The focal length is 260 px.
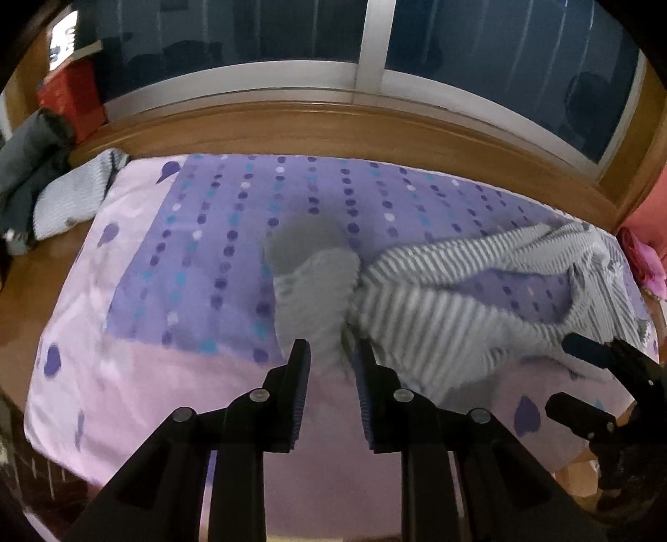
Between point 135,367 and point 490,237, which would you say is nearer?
point 135,367

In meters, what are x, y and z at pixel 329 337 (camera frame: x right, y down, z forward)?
(-0.003, 0.041, 0.181)

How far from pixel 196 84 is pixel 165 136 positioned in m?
0.131

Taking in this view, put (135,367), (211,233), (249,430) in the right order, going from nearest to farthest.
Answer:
(249,430) → (135,367) → (211,233)

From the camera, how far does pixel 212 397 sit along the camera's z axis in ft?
0.515

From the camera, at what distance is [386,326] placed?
187mm

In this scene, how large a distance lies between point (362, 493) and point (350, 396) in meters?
0.075

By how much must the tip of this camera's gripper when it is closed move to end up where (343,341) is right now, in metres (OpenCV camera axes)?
(0.008, 0.010, 0.056)

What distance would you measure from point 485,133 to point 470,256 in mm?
244

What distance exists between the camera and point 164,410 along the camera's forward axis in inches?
5.71

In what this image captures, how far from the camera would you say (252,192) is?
27.4 centimetres

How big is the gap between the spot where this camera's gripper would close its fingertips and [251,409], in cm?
6.5

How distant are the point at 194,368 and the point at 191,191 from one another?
215mm

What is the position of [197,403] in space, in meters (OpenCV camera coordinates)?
(-0.099, 0.090, 0.153)

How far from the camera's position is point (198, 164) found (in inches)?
11.51

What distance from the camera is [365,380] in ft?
0.300

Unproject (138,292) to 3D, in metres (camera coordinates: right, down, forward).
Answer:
(-0.188, 0.011, 0.195)

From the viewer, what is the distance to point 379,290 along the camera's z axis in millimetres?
196

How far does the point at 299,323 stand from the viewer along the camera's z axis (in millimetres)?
185

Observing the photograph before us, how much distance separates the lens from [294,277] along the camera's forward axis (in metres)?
0.206

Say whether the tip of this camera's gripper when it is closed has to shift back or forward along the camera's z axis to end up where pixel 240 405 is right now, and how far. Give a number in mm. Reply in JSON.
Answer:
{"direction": "back", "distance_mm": 59}

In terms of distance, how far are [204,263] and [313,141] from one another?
0.708 ft

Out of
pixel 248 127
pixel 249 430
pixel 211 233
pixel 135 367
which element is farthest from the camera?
pixel 248 127

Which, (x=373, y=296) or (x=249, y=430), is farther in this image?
(x=373, y=296)

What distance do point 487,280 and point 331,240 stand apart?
168 millimetres

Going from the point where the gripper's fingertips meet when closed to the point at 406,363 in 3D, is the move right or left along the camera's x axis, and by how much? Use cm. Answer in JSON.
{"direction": "right", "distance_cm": 5.5}

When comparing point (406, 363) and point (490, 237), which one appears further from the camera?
point (490, 237)
